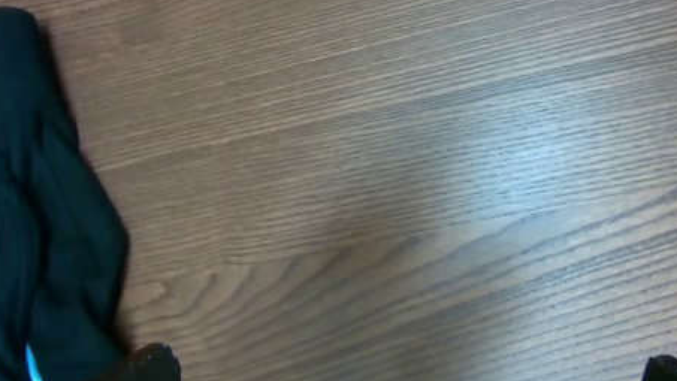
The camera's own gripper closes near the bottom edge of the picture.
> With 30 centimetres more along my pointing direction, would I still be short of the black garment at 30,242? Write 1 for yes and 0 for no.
0
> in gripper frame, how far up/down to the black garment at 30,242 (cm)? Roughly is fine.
Go 9 centimetres down.
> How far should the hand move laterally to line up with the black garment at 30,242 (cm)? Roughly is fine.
Something like 25 centimetres to the left.
